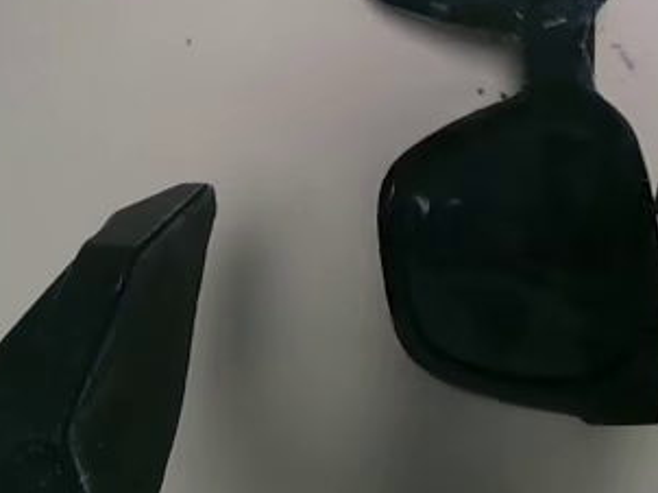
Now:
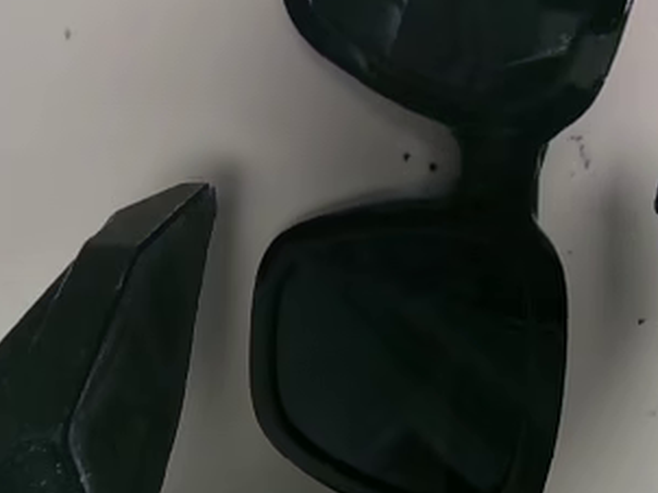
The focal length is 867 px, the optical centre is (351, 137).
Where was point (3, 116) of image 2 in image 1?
[165, 116]
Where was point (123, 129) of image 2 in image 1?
[257, 108]
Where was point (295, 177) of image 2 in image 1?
[397, 121]
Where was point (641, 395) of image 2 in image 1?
out of view
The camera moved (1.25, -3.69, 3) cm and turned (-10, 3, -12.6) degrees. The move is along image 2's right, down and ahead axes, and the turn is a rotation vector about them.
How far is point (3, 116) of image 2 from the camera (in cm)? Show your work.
In image 1: (165, 116)
Lens distortion: small
Corrected for the turn = (165, 116) rotated by (10, -3, 12.6) degrees = (139, -85)
Parallax in y = -85 - 116 = -201 px
Pixels from centre = -85 - 137 = -222 px
Depth = (focal length * move down - pixels from centre * move ahead) / parallax = (867 * (-3.69) - (-222) * 3) / (-201) = (-3199.23 - (-666)) / (-201) = -2533.23 / (-201) = 12.6 cm
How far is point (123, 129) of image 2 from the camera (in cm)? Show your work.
In image 1: (257, 108)
Lens distortion: small
Corrected for the turn = (257, 108) rotated by (10, -3, 12.6) degrees = (234, -71)
Parallax in y = -71 - 129 = -200 px
Pixels from centre = -71 - 137 = -208 px
Depth = (focal length * move down - pixels from centre * move ahead) / parallax = (867 * (-3.69) - (-208) * 3) / (-200) = (-3199.23 - (-624)) / (-200) = -2575.23 / (-200) = 12.9 cm
